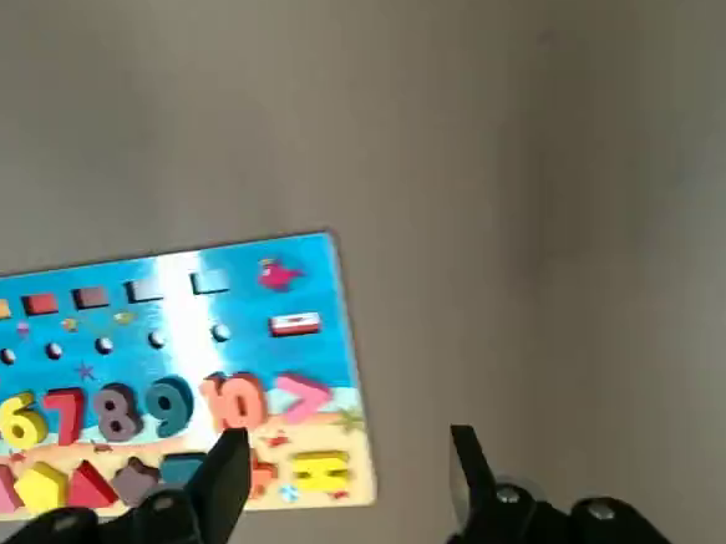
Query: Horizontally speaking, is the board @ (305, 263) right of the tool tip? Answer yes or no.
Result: no
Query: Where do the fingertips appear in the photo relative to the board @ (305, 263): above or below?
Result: below
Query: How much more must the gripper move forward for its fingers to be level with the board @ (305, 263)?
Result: ~5.3 inches
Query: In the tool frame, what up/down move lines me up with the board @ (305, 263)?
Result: 1.7 inches up
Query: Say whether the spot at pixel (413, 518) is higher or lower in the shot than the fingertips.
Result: lower
